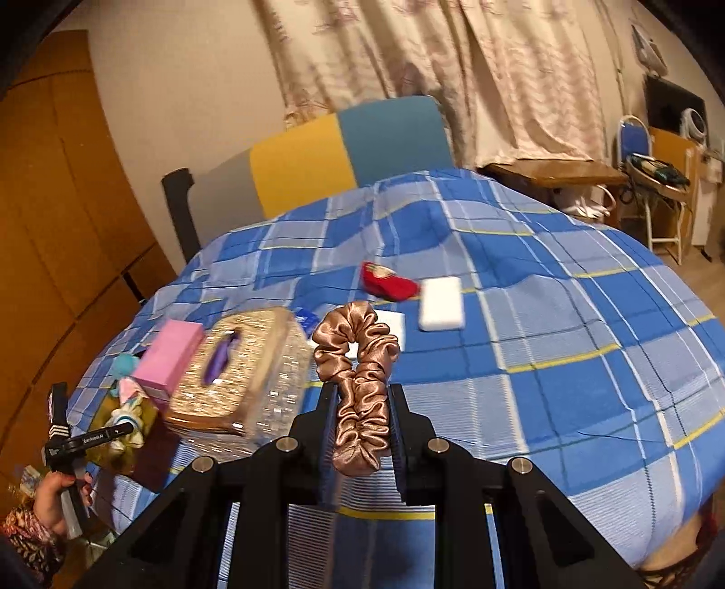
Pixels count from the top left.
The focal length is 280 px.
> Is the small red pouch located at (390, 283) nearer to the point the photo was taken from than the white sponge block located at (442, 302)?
nope
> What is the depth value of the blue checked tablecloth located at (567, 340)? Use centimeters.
That's 27.6 centimeters.
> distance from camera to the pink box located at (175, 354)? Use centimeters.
I'd estimate 27.1 centimeters.
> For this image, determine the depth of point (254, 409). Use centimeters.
Roughly 22.2 centimeters from the viewpoint.
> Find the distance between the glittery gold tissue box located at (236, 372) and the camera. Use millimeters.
Looks like 244 millimeters.
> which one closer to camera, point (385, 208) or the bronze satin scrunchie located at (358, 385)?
The closer one is the bronze satin scrunchie located at (358, 385).
